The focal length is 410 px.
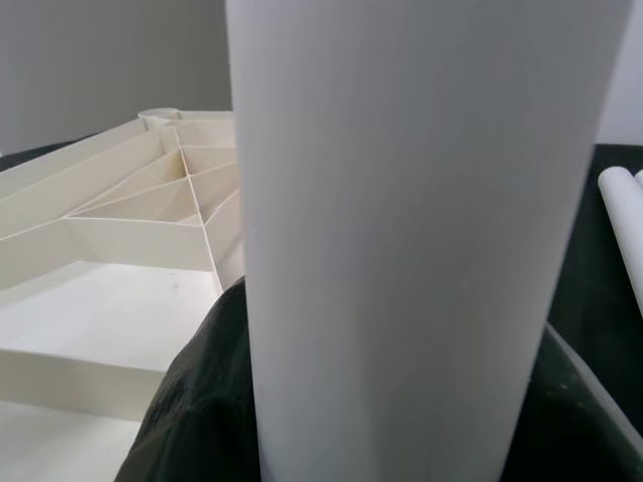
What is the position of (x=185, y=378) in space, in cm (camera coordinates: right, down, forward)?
(-2.0, 2.1, 6.0)

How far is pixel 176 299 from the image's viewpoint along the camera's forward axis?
0.842 ft

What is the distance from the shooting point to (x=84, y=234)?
28.1cm

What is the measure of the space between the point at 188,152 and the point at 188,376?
1.129 ft

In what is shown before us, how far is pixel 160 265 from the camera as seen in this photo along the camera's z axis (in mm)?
284

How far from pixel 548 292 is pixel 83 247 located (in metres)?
0.305

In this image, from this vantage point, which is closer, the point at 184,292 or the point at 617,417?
the point at 617,417

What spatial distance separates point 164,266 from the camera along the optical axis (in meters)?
0.283

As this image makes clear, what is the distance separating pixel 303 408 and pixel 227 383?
1.1 centimetres

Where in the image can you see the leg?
(402, 241)

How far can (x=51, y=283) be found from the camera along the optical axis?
0.275m

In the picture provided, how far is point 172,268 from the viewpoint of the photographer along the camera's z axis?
282 millimetres

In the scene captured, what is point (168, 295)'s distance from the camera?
260 millimetres

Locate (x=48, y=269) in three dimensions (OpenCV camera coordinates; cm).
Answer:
(-19.3, 2.3, 28.6)

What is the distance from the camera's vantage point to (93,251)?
28.8 cm
